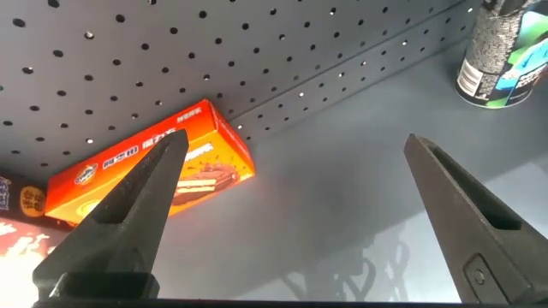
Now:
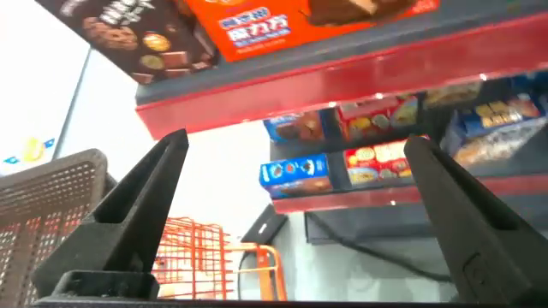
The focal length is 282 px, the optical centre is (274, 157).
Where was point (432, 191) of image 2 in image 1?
on the gripper
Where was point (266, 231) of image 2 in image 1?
out of view
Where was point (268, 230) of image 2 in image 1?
out of view
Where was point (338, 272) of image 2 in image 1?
out of view
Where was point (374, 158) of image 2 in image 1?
out of view
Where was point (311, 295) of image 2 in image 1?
out of view
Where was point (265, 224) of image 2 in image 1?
out of view
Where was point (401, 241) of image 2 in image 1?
out of view
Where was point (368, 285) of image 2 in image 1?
out of view
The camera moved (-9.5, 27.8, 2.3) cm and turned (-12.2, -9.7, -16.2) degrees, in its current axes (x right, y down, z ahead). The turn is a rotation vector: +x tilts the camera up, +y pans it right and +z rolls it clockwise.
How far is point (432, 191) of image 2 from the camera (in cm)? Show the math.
In image 1: it moves with the camera, so can't triangulate
Estimated depth: about 10.4 cm
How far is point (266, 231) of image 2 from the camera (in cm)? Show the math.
In image 1: out of view, so can't triangulate
Estimated depth: about 110.4 cm
